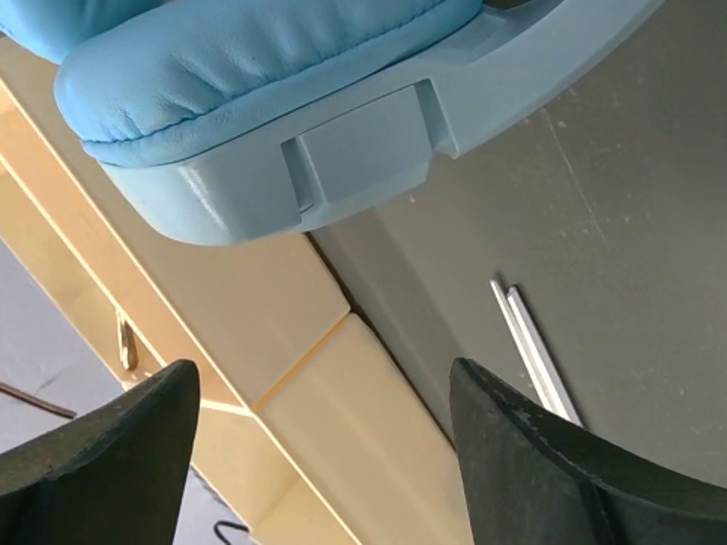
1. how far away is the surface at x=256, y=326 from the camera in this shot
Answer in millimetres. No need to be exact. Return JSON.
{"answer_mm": 251}
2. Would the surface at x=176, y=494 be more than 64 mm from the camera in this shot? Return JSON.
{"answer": true}
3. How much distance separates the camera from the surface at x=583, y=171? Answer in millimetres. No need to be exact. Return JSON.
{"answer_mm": 163}
